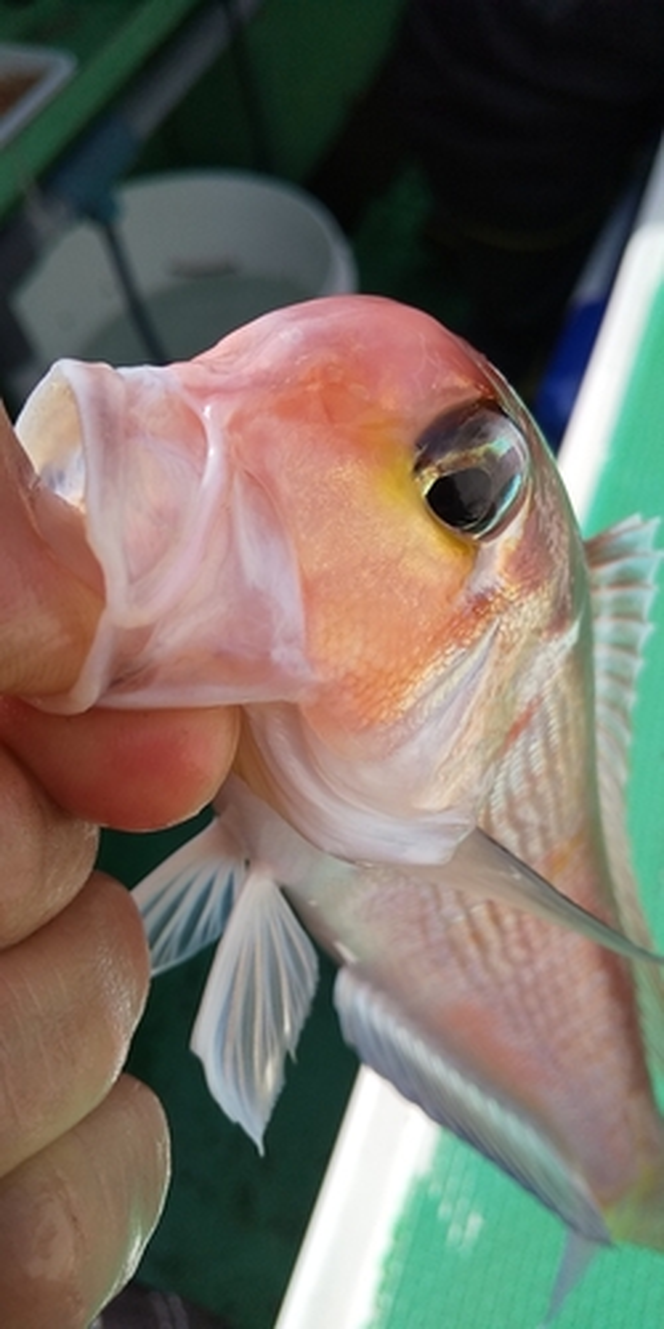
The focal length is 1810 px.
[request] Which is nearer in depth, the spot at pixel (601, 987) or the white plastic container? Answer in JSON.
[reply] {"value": "spot at pixel (601, 987)"}
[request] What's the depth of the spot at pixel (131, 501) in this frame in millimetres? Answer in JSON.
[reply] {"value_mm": 404}
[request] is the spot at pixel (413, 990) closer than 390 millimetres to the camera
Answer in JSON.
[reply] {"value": false}
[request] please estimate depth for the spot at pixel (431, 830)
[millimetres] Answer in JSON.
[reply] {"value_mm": 507}
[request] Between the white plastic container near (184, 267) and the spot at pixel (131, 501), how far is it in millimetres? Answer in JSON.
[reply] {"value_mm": 1162}
